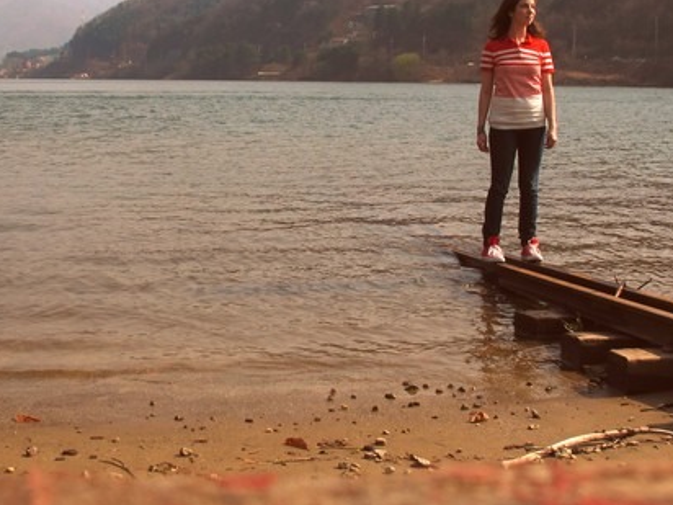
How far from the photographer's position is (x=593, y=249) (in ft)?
33.8

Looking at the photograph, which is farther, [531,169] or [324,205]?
[324,205]

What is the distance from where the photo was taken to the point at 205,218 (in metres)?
12.6

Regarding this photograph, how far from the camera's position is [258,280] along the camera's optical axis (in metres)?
8.47

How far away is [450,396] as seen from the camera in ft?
17.0

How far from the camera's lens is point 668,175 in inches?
734

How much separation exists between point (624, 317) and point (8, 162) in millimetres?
18348

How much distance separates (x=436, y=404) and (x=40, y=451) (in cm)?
196

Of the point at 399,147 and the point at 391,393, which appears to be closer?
the point at 391,393

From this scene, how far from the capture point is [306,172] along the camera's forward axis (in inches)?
768

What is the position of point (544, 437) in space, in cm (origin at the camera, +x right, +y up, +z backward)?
(92, -82, -447)

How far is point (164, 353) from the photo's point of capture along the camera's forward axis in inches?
237

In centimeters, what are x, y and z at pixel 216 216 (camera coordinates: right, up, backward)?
(-156, 46, -1278)

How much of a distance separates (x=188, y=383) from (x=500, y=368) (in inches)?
70.2

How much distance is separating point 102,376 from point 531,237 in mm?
4293

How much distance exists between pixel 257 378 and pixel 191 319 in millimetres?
1582

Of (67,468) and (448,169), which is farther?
(448,169)

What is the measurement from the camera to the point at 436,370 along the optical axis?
573cm

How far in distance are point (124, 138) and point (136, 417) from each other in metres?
28.1

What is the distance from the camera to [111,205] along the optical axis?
549 inches

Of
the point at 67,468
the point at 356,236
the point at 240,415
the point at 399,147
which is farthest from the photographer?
the point at 399,147

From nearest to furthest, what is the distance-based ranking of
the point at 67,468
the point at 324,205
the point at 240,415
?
the point at 67,468 → the point at 240,415 → the point at 324,205

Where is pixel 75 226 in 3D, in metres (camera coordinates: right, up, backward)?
(-3.09, 0.31, -11.63)
